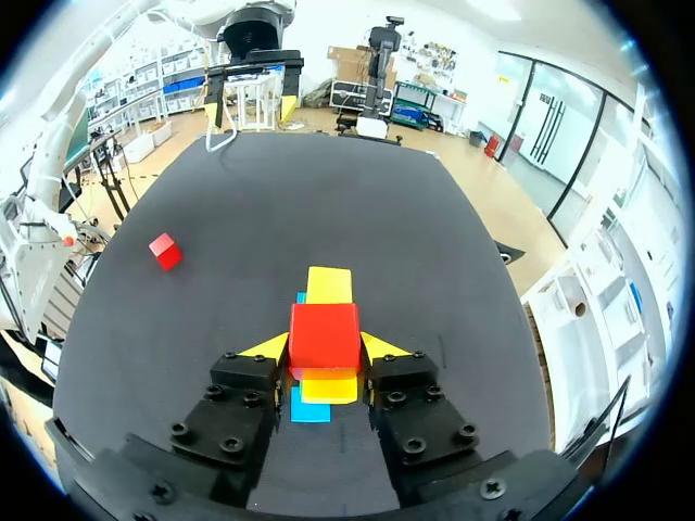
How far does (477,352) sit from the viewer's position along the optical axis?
21.1 centimetres

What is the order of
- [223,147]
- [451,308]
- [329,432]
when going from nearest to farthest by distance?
[329,432] → [451,308] → [223,147]

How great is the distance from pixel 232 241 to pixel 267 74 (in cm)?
235.8

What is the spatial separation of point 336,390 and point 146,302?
0.25 meters

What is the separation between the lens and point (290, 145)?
47.7cm

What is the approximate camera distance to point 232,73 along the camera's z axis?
0.23 metres

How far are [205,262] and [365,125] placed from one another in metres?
2.35

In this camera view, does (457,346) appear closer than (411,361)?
No

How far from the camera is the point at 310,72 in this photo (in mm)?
2823

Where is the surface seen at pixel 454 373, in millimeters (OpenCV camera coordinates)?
(128, 129, 195)

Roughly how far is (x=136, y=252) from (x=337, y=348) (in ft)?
1.09

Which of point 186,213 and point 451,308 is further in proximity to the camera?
point 186,213

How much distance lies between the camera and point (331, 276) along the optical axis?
155mm

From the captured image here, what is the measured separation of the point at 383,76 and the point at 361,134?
69.2cm

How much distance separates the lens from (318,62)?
2.70 meters

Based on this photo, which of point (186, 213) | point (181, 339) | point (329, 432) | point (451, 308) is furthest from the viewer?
point (186, 213)

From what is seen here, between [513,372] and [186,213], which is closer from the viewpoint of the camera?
[513,372]

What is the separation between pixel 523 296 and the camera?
1.13 m

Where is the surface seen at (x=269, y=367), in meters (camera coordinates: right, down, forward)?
(-0.022, 0.040, 0.072)

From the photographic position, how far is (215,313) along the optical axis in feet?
0.70

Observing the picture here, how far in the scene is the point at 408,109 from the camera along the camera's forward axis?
3.03 meters

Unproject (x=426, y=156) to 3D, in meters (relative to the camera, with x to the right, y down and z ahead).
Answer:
(0.243, -0.254, 0.533)

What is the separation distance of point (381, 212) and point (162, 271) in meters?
0.33
